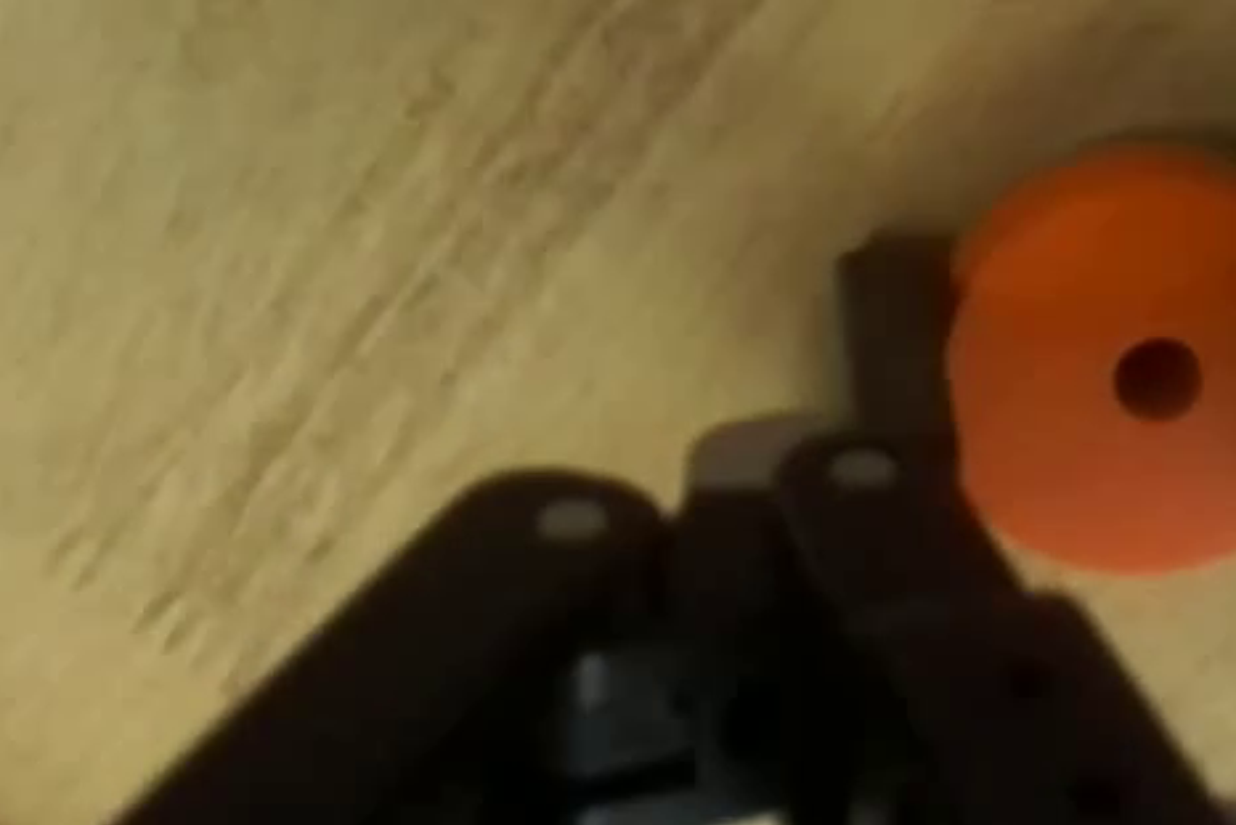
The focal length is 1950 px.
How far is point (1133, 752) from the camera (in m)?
0.091
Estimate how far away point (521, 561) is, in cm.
11.3
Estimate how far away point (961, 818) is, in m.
0.087
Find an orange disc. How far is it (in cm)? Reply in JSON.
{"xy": [1155, 478], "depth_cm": 16.0}
